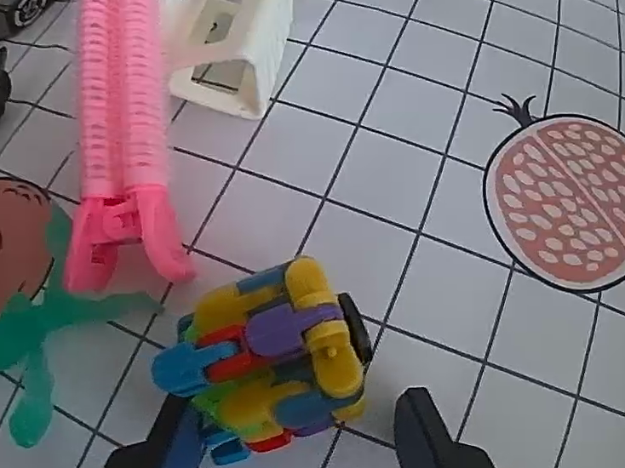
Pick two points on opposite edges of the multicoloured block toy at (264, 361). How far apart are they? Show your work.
Real size ~ 4.2 cm
Endpoints: (178, 395), (363, 323)
Size in pixels = sqrt((363 - 178)**2 + (395 - 323)**2) = 199 px
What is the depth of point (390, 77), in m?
0.171
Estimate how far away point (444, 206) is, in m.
0.150
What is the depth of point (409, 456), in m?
0.103
